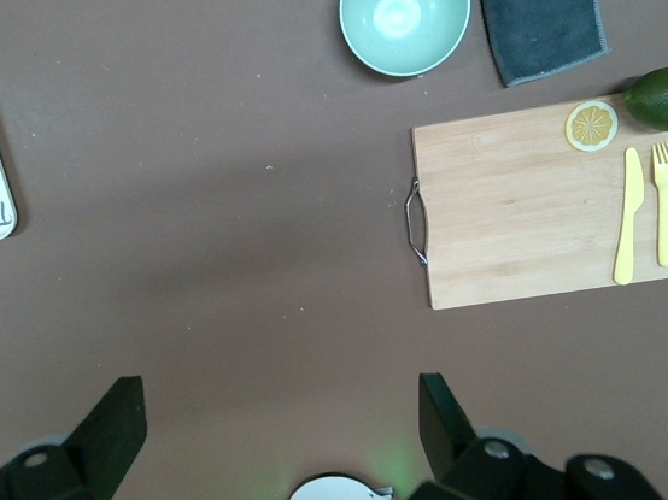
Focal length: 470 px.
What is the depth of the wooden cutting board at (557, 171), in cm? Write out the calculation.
Real span ~ 23.3 cm
Edges: (549, 106), (573, 289)
Apparent span = sqrt((573 - 549)**2 + (289 - 106)**2) = 185 px
Distance = focal length * real span / apparent span = 470 * 23.3 / 185 = 59.2 cm
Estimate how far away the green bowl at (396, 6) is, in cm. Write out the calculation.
Real span ~ 13.1 cm
Edges: (340, 6), (469, 6)
Apparent span = 469 - 340 = 129 px
Distance = focal length * real span / apparent span = 470 * 13.1 / 129 = 47.7 cm
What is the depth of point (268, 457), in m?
0.680
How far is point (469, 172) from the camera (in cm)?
55.4
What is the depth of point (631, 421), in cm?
64.4
